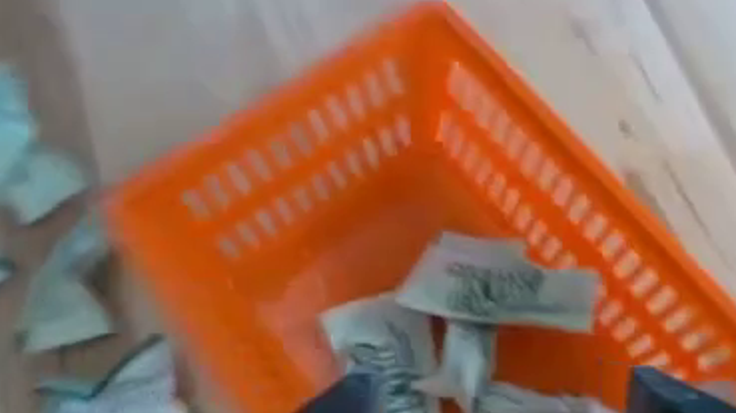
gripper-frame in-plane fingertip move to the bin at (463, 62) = Left 0.7 centimeters, then up 4.8 centimeters.
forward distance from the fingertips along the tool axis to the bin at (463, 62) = 11.3 centimeters.
